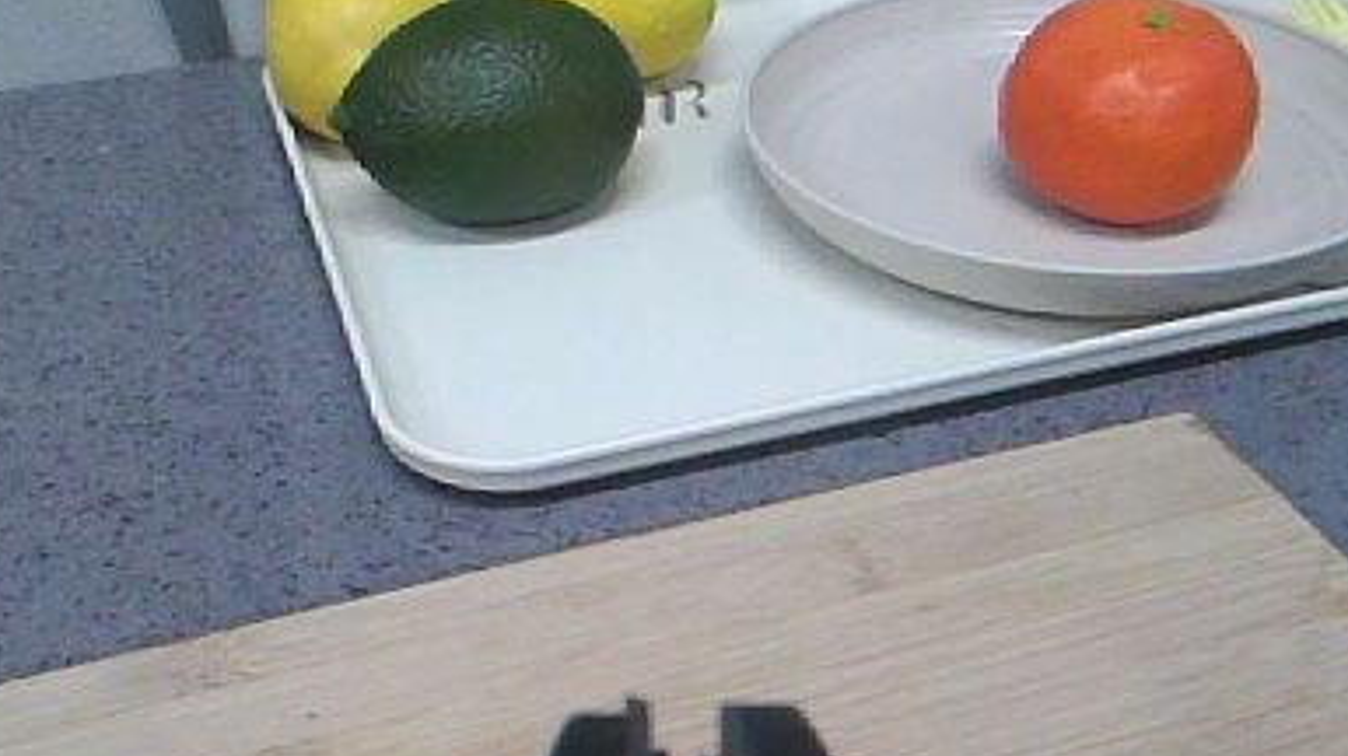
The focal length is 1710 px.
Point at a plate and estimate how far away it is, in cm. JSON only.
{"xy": [873, 145], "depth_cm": 55.3}
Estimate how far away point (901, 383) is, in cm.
42.4
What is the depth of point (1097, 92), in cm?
47.1
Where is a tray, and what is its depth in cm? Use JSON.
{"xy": [681, 323], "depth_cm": 46.7}
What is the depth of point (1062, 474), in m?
0.39
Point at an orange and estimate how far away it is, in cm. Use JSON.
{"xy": [1132, 92], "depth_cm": 46.8}
